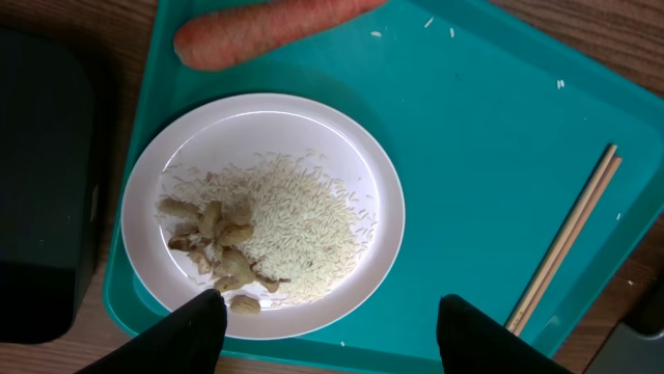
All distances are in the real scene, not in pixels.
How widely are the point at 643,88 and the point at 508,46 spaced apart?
130 millimetres

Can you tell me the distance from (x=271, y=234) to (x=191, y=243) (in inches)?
2.19

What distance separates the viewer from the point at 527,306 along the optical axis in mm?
325

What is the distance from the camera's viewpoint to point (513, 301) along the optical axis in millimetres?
323

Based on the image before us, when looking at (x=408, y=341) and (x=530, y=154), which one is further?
(x=408, y=341)

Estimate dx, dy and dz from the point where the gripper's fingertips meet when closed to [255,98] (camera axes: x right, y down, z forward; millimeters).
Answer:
(-45, -87, 105)

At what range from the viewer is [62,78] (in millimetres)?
189

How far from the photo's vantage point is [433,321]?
31.5 centimetres

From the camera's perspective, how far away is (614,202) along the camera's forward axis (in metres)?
0.296

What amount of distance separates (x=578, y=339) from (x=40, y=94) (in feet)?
1.706

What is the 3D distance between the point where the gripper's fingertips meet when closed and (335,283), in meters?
0.178

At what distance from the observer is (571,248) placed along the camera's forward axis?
1.012 ft

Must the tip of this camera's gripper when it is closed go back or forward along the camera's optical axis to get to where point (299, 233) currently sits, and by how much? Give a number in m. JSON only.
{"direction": "forward", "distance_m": 0.140}

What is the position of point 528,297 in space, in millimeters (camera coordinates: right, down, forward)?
(187, 104, 319)

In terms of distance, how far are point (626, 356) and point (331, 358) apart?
0.320 meters

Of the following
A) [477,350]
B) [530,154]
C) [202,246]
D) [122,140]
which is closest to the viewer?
[477,350]

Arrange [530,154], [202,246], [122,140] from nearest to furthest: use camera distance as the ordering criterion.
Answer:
1. [122,140]
2. [202,246]
3. [530,154]

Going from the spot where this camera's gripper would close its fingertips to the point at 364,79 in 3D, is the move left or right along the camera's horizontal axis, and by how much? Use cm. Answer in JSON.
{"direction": "right", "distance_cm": 2.2}

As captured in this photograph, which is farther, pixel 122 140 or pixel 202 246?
pixel 202 246

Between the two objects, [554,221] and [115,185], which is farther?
[554,221]

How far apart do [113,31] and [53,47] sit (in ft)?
0.104

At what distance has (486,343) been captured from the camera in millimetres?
68

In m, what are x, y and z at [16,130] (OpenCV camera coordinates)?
(-0.186, -0.034, 0.196)

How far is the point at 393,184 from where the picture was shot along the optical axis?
23.1 centimetres

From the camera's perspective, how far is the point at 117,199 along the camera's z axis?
0.734ft

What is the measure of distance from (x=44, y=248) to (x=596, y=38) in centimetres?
41.0

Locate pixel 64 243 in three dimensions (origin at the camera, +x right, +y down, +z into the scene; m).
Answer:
(-0.182, 0.038, 0.226)
